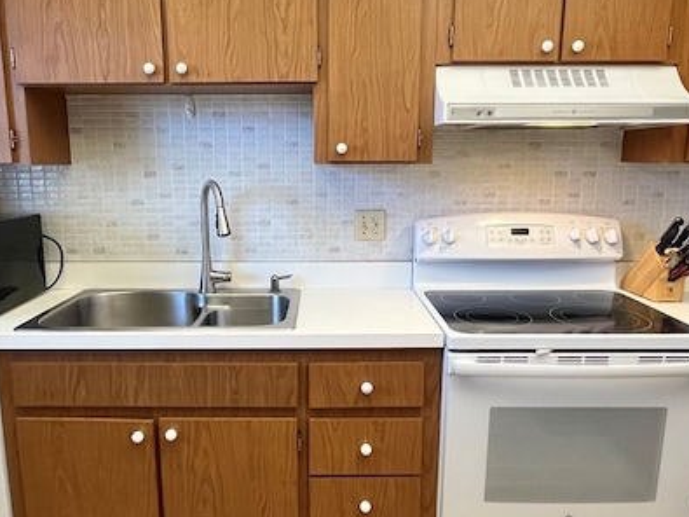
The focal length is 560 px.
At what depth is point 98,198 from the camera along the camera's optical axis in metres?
2.02

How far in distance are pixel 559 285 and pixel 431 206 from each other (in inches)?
21.2

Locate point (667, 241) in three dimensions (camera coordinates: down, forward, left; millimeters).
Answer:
(-54, 1924, -1074)

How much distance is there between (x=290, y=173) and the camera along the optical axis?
6.69 feet

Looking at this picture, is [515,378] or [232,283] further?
[232,283]

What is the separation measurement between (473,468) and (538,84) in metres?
1.11

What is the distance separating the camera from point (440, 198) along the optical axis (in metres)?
2.07

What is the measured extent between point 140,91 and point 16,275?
74cm

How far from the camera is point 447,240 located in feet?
6.56

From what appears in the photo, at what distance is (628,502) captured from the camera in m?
1.62

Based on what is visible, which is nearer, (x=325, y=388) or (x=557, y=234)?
(x=325, y=388)

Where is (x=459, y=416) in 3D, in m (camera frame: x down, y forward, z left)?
(0.43, 1.55, -0.31)

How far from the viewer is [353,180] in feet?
6.74

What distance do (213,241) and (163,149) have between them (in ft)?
1.24

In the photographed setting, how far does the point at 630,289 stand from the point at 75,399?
1.83m

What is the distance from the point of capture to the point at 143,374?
153cm

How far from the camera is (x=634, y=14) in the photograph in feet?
5.58

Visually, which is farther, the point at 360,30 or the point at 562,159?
the point at 562,159

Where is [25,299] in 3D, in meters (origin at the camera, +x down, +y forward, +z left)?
(0.14, 1.82, 1.07)

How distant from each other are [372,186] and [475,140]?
400 mm

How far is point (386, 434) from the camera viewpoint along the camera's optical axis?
5.23 feet
